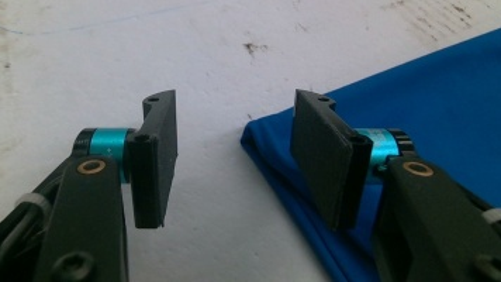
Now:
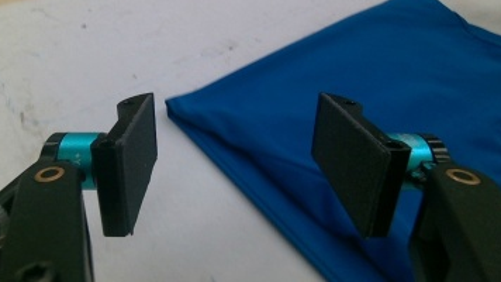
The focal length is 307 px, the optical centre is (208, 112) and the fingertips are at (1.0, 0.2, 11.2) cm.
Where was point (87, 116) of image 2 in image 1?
[84, 38]
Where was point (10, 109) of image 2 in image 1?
out of view
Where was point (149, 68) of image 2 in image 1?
out of view
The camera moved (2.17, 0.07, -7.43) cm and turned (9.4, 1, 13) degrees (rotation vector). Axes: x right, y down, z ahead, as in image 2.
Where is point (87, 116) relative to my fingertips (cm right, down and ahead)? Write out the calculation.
Match in image 1: (84, 38)
Lens distortion: small
Without the rotation = (84, 38) rotated by (-9.4, -1, -13) degrees = (72, 119)
Shift in x = 72 - 87 = -15 px
Pixels from centre = 72 - 208 = -136 px
Depth = (focal length × move right - pixels from centre × move ahead) / shift = (307 × 2.17 - (-136) × (-7.43)) / (-15) = (666.19 - 1010.48) / (-15) = -344.29 / (-15) = 23.0 cm
Right of the camera = (x - centre x) × depth / focal length = (87 - 208) × 23.0 / 307 = -9.1 cm
Down from the camera = (y - centre y) × depth / focal length = (116 - 112) × 23.0 / 307 = 0.3 cm
From the fingertips = (right, down, depth) - fingertips = (-9.1, 0.3, 23.0) - (1.0, 0.2, 11.2) = (-10.1, 0.1, 11.8) cm
Would closing now pinch that exact spot? no
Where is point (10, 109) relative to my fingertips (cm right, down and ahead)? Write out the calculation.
Match in image 1: out of view, so can't triangulate
Estimated depth ≈ 22.3 cm
Right of the camera = (x - centre x) × depth / focal length = (10 - 208) × 22.3 / 307 = -14.4 cm
Down from the camera = (y - centre y) × depth / focal length = (109 - 112) × 22.3 / 307 = -0.2 cm
From the fingertips = (right, down, depth) - fingertips = (-14.4, -0.2, 22.3) - (1.0, 0.2, 11.2) = (-15.4, -0.4, 11.1) cm
Would closing now pinch that exact spot? no
